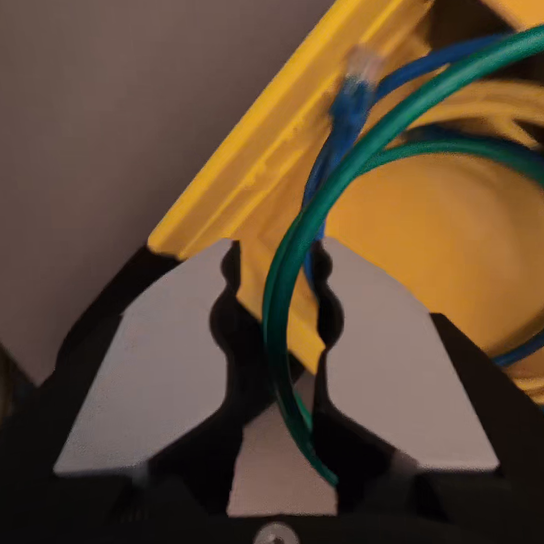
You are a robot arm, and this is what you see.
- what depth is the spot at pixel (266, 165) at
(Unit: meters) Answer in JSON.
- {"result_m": 0.164}
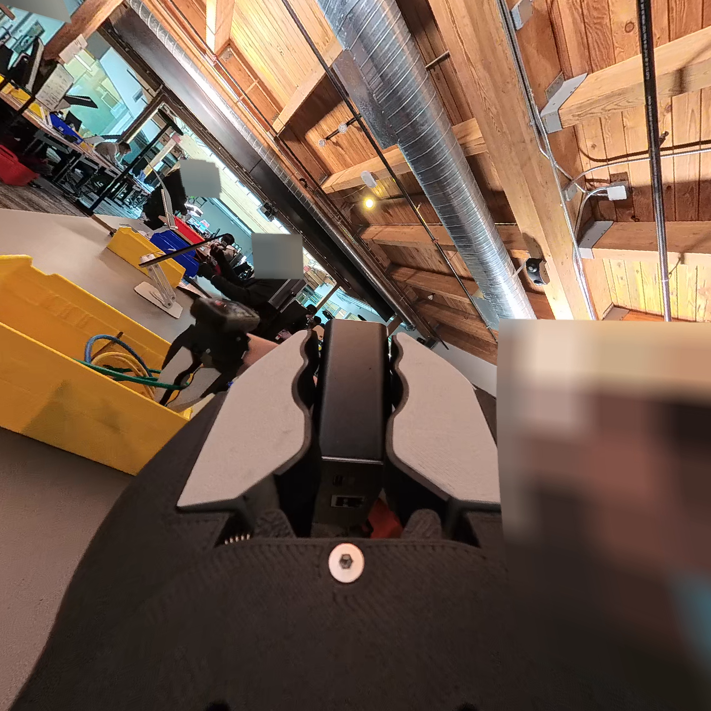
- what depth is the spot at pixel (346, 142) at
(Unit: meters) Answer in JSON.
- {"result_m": 4.569}
